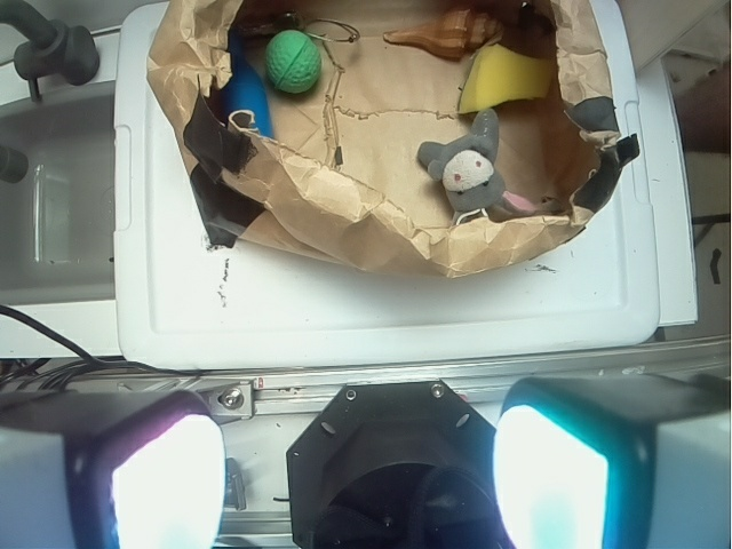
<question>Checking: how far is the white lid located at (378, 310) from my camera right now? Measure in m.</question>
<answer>0.281 m</answer>
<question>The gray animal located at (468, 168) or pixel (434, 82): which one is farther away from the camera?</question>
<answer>Pixel (434, 82)</answer>
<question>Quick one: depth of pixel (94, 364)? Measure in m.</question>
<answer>0.298 m</answer>
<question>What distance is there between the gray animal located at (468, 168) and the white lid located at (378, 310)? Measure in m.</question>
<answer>0.117 m</answer>
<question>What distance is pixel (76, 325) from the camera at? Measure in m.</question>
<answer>0.302 m</answer>
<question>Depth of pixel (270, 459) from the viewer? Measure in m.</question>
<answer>0.282 m</answer>
